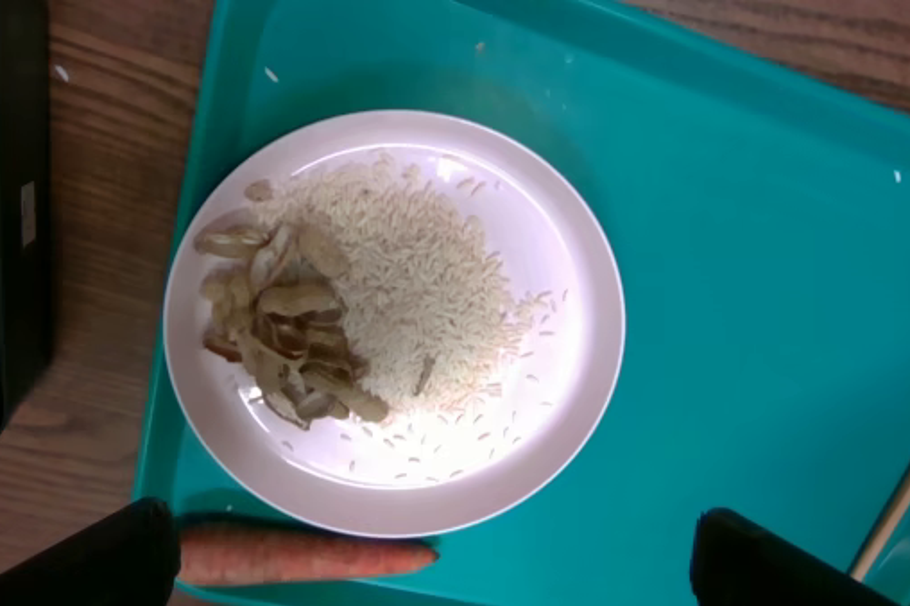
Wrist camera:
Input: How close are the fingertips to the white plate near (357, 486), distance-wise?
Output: Approx. 19.0 centimetres
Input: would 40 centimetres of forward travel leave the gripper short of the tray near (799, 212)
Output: No
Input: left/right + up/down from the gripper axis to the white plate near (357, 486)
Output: Left: 3.7 centimetres / down: 11.9 centimetres
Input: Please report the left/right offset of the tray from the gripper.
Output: Right: 15.8 centimetres
